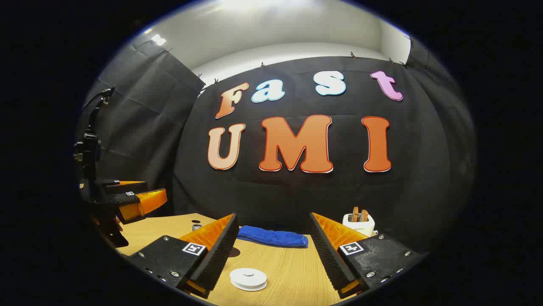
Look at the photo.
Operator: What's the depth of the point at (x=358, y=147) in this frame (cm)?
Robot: approx. 54.7 cm
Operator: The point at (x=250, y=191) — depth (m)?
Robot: approx. 0.730 m
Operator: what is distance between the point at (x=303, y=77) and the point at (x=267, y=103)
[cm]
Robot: approx. 37.5 cm
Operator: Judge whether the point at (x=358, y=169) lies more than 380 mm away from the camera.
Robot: yes
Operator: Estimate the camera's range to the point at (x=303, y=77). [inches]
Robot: approx. 32.5 in
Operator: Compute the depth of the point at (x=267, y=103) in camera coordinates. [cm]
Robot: approx. 84.7 cm
